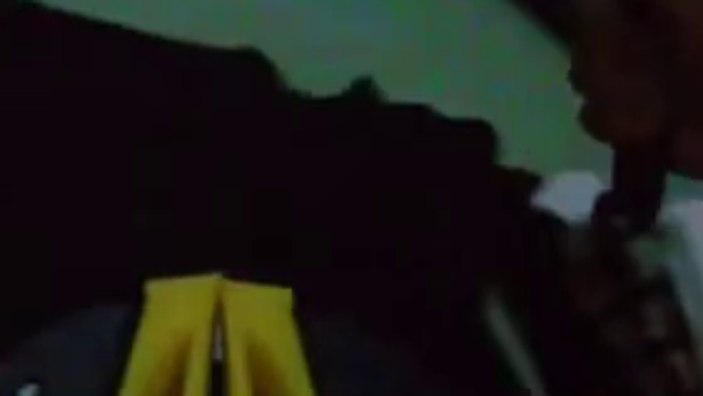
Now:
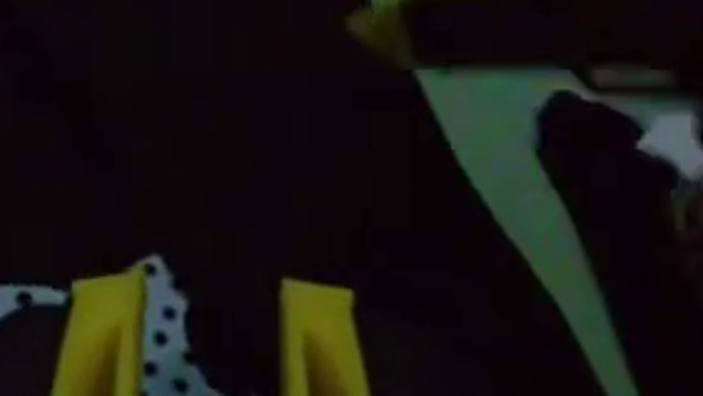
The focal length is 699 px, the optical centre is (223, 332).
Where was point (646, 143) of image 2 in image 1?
[540, 198]
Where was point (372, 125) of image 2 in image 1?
[322, 212]
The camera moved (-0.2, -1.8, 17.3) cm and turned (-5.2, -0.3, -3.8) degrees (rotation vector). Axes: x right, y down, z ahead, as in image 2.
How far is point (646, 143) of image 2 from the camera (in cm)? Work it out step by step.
Match in image 1: (540, 198)
Lens distortion: too large to triangulate
Depth by eye ≈ 61.1 cm
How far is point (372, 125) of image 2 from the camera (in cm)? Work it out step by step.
Match in image 1: (322, 212)
Lens distortion: too large to triangulate
Depth by eye ≈ 54.5 cm
